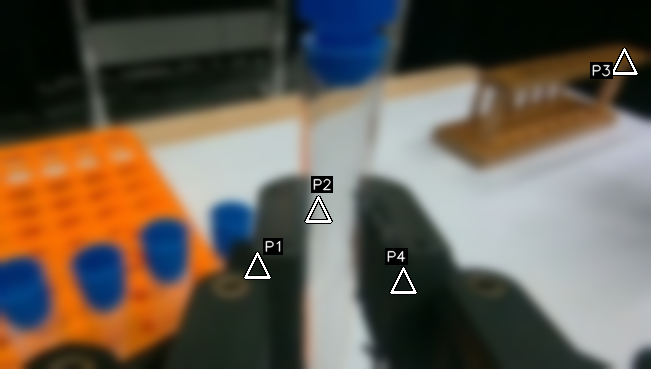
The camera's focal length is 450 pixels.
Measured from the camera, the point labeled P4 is 75 mm away.
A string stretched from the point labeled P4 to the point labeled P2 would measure 19 mm.
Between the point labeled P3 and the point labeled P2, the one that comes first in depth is the point labeled P2.
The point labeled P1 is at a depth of 77 mm.
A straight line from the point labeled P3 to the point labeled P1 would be 554 mm long.
